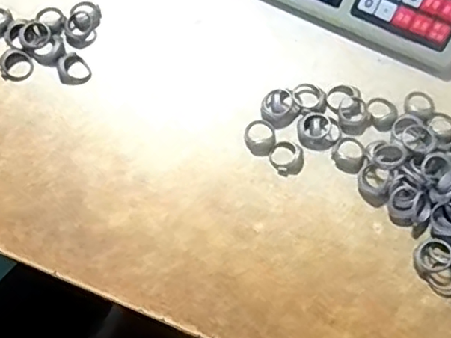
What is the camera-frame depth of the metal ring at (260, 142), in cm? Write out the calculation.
Opposite edges: (259, 119), (259, 156)
Real size parallel to the image plane ≈ 2.7 cm
Apparent size = 156 - 119 = 37 px
Focal length ≈ 570 px
Distance = focal length · real size / apparent size = 570 · 2.7 / 37 = 41.6 cm
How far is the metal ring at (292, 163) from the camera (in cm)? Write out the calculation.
Opposite edges: (268, 158), (304, 158)
Real size parallel to the image plane ≈ 2.6 cm
Apparent size = 304 - 268 = 36 px
Distance = focal length · real size / apparent size = 570 · 2.6 / 36 = 41.2 cm
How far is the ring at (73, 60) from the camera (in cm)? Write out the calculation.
Opposite edges: (57, 70), (91, 70)
Real size parallel to the image plane ≈ 2.7 cm
Apparent size = 91 - 57 = 34 px
Distance = focal length · real size / apparent size = 570 · 2.7 / 34 = 45.3 cm
